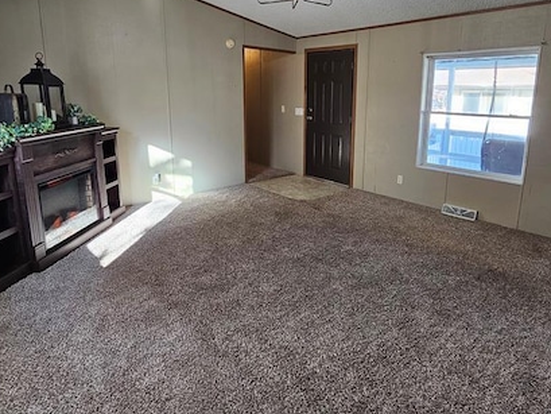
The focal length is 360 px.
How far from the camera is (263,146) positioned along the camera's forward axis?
691 cm

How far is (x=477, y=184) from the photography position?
156 inches

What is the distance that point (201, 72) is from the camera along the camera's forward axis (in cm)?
475

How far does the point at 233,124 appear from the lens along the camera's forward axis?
5.31 m

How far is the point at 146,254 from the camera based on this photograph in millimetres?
3370

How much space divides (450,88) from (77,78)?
4385 mm

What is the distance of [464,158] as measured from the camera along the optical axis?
4.18 m

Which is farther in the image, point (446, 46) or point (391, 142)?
point (391, 142)

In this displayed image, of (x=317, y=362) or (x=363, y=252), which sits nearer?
(x=317, y=362)

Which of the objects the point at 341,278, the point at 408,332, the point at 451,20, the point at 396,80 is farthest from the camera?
the point at 396,80

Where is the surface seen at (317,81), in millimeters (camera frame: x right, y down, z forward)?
(689, -2028, 5470)

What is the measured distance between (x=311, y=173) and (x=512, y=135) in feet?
10.2

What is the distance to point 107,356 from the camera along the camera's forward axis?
216 cm

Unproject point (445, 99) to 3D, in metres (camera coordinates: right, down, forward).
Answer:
(2.12, -1.35, 4.14)

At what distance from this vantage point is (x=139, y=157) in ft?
15.1

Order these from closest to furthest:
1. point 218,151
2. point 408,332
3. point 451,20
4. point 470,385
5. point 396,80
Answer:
point 470,385, point 408,332, point 451,20, point 396,80, point 218,151

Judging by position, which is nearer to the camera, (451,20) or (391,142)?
(451,20)

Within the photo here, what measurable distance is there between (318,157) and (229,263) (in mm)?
3186

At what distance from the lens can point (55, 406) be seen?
1.86m

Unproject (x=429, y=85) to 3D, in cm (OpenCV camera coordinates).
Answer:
(196, -154, 421)

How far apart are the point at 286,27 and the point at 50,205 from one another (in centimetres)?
391

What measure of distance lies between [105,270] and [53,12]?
2852 mm

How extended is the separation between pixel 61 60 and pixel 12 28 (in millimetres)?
480
